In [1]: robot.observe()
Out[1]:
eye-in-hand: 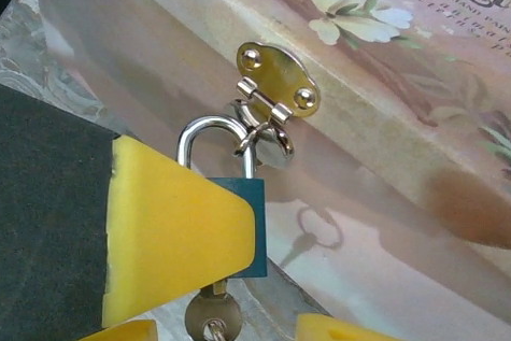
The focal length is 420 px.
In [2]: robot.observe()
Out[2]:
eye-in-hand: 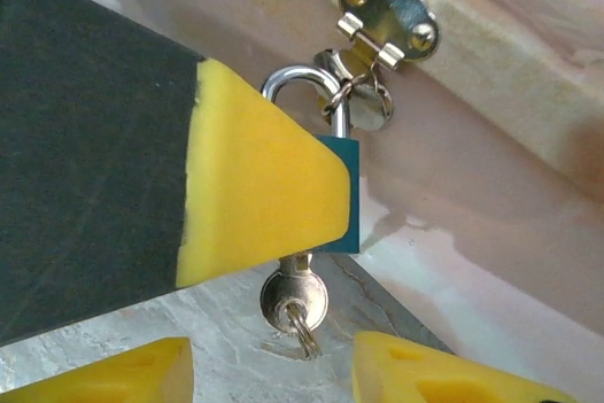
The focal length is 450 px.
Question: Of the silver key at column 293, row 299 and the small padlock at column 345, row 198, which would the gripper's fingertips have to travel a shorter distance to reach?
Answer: the silver key

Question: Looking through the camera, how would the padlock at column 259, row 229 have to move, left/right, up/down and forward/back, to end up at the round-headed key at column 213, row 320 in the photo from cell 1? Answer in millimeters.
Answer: left: 12 mm / down: 22 mm / back: 4 mm

